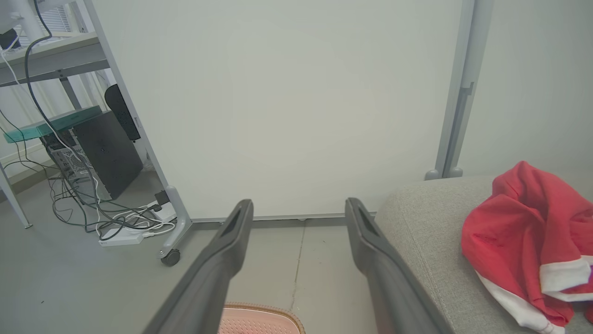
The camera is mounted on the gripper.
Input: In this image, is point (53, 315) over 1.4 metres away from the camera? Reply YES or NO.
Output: NO.
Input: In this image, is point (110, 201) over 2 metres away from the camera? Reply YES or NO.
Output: NO.
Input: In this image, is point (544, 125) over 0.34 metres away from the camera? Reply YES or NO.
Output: YES.
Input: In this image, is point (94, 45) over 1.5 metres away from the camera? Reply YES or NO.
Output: NO.
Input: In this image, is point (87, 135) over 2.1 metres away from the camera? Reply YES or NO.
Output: NO.
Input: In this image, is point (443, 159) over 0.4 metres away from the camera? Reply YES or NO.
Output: YES.
